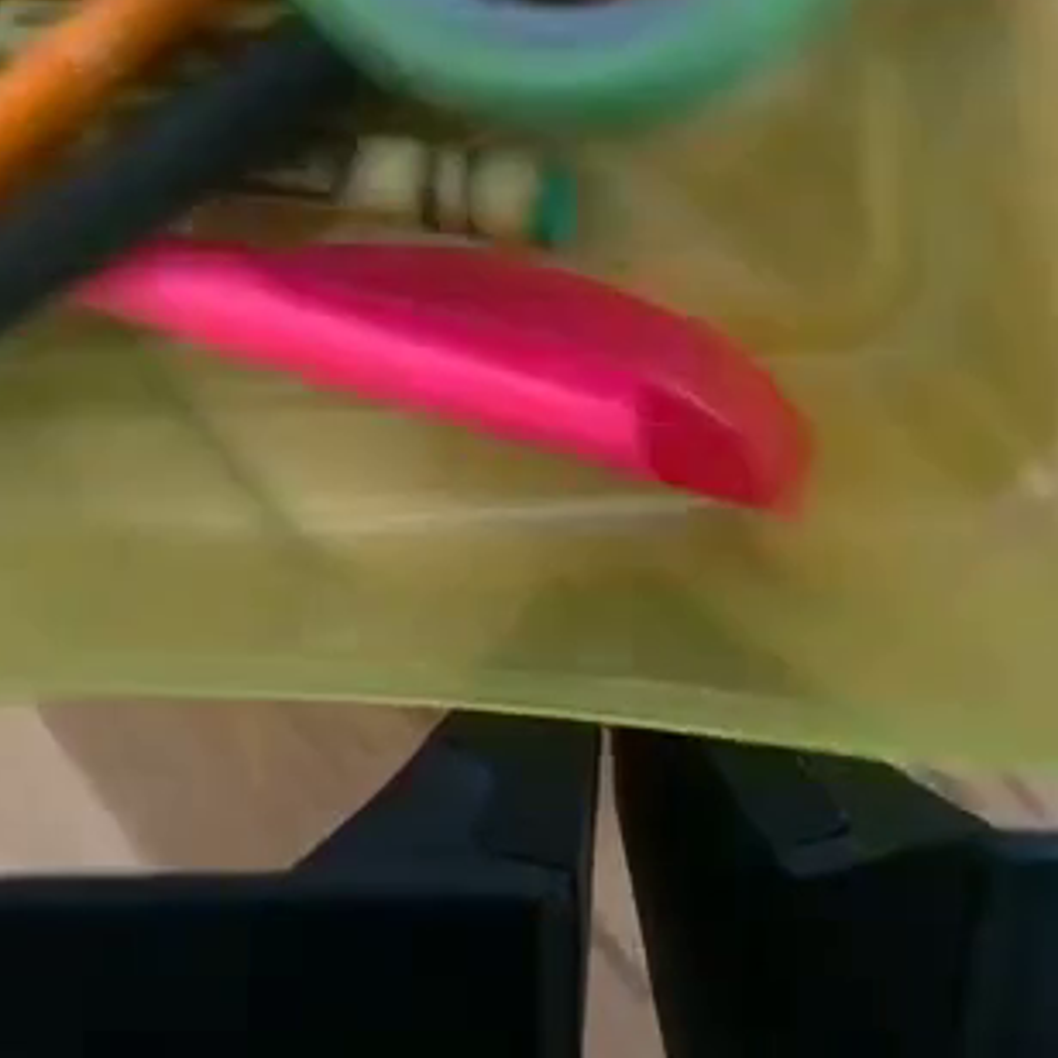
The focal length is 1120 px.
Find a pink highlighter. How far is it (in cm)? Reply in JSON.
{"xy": [462, 334], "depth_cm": 10.4}
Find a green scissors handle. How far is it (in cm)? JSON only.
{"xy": [492, 56], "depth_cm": 9.2}
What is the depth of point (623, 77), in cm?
9.1
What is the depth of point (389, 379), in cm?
10.6
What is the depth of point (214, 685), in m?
0.132
